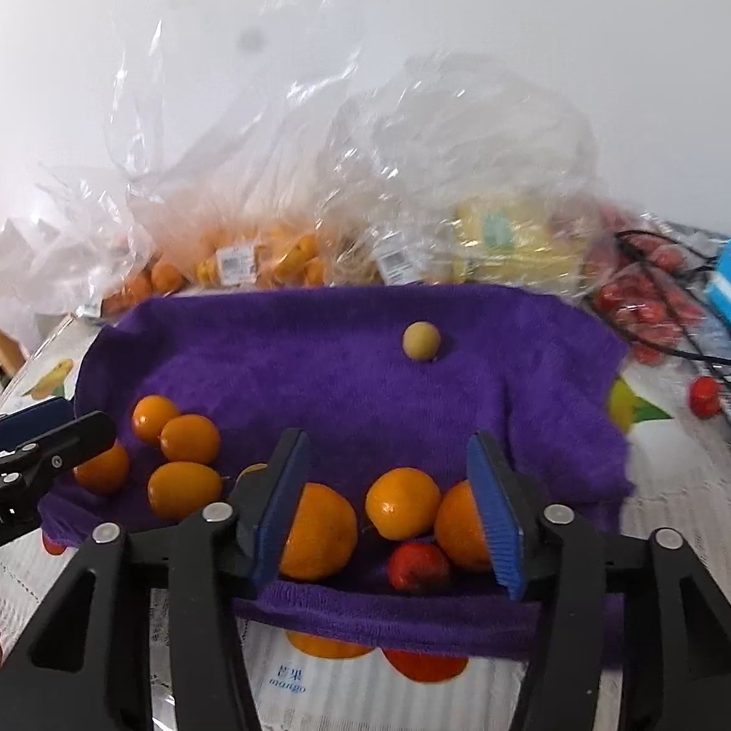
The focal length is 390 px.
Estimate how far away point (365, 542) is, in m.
0.16
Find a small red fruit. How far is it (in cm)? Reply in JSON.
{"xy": [419, 564], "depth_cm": 13.4}
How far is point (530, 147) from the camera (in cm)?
18.5
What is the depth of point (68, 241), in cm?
28.1
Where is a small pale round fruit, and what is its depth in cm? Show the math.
Position in the image: (420, 341)
Edge pixels: (421, 321), (421, 361)
Apparent size = 361 - 321 = 40 px
Real size ≈ 2.5 cm
Depth = focal length × real size / apparent size = 390 × 2.5 / 40 = 24.4 cm
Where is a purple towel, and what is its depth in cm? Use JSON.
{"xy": [318, 366], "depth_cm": 26.3}
